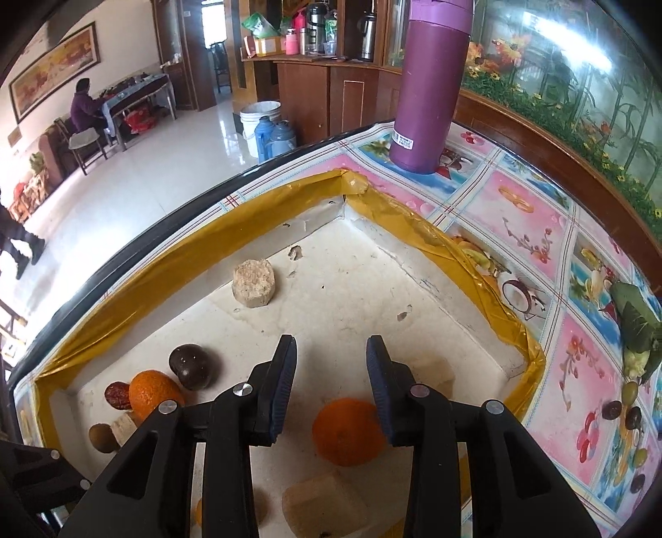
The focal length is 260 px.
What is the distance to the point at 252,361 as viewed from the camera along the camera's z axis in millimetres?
141

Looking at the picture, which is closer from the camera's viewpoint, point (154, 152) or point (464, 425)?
point (464, 425)

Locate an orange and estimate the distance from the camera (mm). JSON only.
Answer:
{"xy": [347, 431], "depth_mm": 97}

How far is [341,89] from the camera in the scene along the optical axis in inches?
39.92

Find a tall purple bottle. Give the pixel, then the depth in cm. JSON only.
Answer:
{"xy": [426, 83], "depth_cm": 18.2}

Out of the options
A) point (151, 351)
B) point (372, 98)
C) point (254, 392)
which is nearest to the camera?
point (254, 392)

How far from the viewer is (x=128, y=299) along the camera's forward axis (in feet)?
0.391

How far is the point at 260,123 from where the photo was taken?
1.310 metres

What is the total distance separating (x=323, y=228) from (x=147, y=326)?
149mm

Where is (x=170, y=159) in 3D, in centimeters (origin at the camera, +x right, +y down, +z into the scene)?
(-143.1, -105.3, 180.1)

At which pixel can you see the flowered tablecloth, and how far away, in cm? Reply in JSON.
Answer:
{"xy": [517, 215], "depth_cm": 23.0}

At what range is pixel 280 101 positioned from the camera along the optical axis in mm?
1283

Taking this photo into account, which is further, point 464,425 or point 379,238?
point 379,238

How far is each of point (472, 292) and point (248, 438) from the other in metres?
0.137

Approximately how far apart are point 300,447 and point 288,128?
148.5cm

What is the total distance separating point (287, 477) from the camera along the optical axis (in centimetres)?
10.4

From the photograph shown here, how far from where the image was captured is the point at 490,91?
66.4cm

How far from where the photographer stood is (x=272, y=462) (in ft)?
0.356

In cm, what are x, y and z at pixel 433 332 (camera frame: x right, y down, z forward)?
(6.6, 3.6, 15.0)

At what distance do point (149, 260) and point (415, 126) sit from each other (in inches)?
11.36
